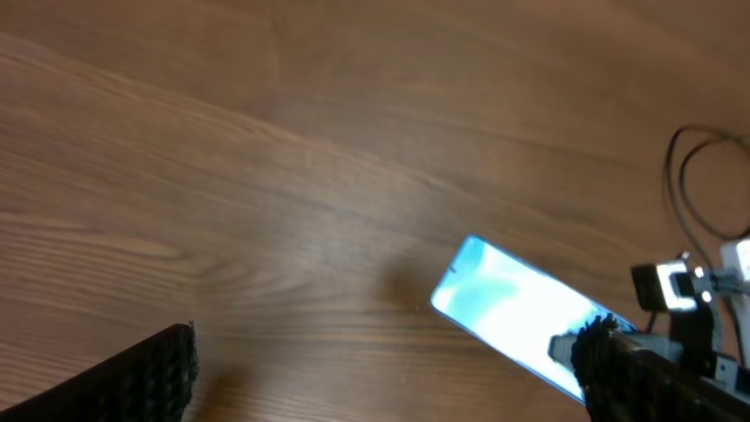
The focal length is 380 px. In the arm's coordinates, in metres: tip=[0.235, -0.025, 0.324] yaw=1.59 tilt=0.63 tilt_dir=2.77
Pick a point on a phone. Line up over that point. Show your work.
Phone: pixel (506, 300)
Where the gripper would land: (291, 275)
Offset right in the image ≈ 0.167 m
Offset up in the image ≈ -0.013 m
Image right, in the arm's axes = (cos(yaw), sin(yaw)) = (cos(1.59), sin(1.59)) = (-0.019, 1.000)
Image up, in the arm's axes = (-sin(yaw), cos(yaw)) = (-1.000, -0.019)
Move = offset right × image right + offset up × image up = 0.167 × (-0.019, 1.000) + (-0.013) × (-1.000, -0.019) = (0.010, 0.167) m
Target = tip + move = (0.235, -0.025) + (0.010, 0.167) = (0.245, 0.142) m
Distance to move = √(0.010² + 0.167²) = 0.167 m
Lined up already (within 0.02 m)? 0.167 ≥ 0.02, so no
